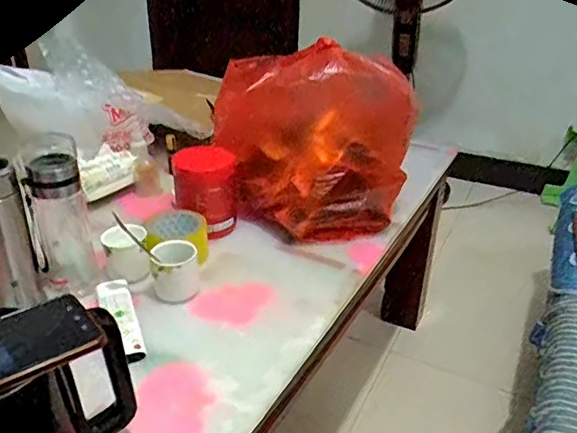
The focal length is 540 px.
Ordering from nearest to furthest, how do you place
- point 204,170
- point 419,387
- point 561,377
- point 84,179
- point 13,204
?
1. point 13,204
2. point 561,377
3. point 204,170
4. point 84,179
5. point 419,387

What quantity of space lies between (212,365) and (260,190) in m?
0.345

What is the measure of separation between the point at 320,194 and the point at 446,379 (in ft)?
2.360

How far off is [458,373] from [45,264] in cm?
100.0

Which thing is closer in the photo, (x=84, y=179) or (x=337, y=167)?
(x=337, y=167)

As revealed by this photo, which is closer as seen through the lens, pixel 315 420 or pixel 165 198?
pixel 165 198

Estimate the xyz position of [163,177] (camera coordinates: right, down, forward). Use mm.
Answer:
(-250, -77, 1073)

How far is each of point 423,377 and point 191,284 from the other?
82.2 cm

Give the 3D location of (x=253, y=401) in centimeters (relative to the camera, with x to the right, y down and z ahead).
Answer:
(-4.0, 21.1, 61.1)

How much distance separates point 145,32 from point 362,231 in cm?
217.2

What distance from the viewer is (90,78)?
3.703 ft

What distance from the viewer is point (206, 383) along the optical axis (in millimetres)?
640

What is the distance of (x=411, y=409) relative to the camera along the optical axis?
141.9 centimetres

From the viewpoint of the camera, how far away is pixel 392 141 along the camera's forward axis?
983 millimetres

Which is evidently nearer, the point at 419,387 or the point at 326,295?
the point at 326,295

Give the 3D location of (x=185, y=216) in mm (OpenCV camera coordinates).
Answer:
(-168, 1, 879)

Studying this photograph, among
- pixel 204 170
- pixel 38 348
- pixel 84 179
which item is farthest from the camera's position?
pixel 84 179

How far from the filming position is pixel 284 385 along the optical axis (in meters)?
0.636

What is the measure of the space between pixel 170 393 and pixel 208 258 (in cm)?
28.7

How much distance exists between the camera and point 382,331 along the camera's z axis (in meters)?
1.439

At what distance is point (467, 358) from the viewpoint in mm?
1393

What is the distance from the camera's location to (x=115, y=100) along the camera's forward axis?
3.448 ft

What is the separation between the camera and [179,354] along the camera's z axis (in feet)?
2.235
